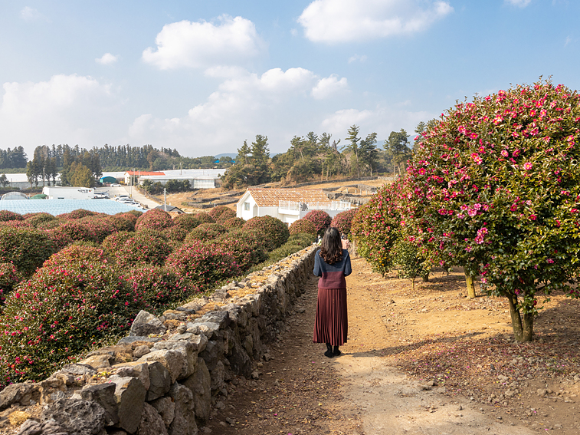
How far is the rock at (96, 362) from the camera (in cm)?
360.2
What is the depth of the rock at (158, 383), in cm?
344.9
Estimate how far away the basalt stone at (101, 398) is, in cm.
287.9
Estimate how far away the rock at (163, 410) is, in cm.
346.5
